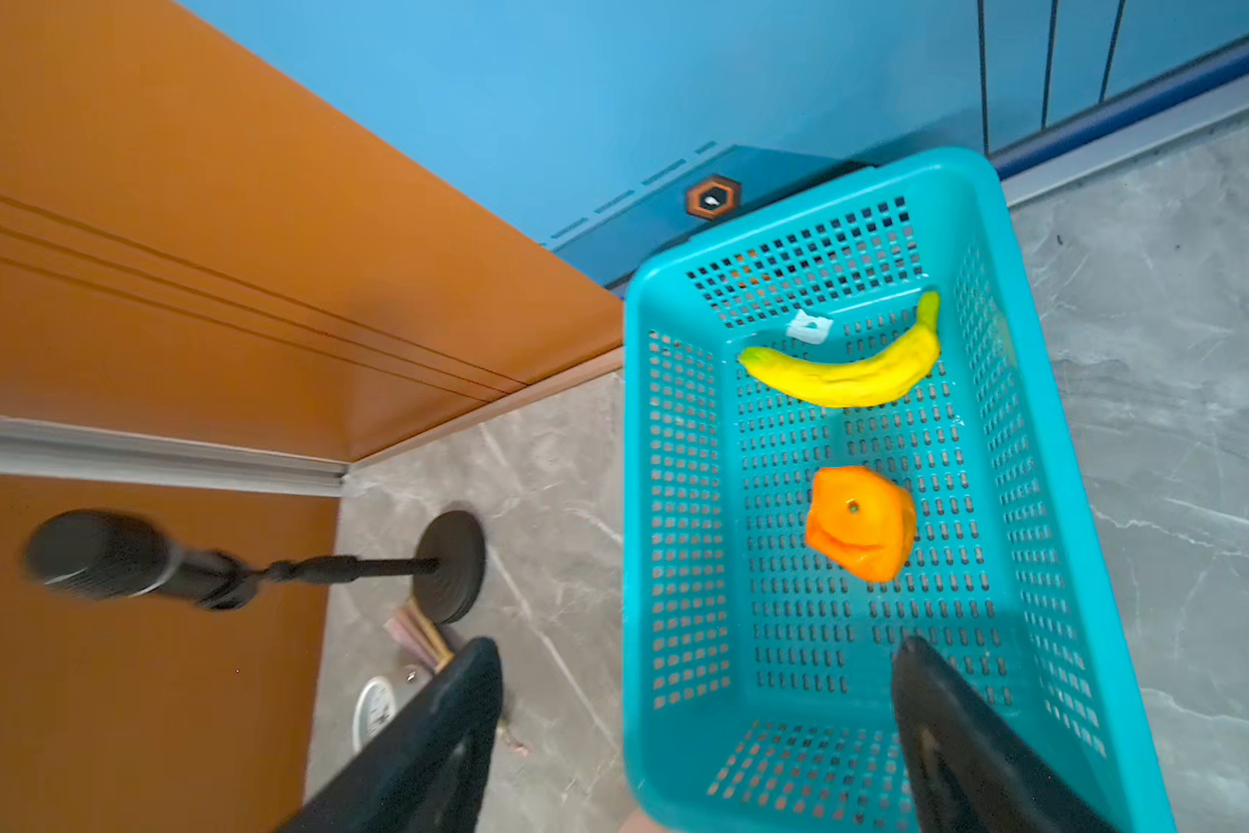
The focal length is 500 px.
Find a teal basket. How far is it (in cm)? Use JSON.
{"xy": [758, 636], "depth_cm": 38.8}
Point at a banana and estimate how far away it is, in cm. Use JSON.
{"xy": [872, 382], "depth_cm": 35.7}
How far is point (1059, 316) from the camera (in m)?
0.341
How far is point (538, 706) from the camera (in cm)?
47.7
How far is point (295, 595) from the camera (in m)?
0.693
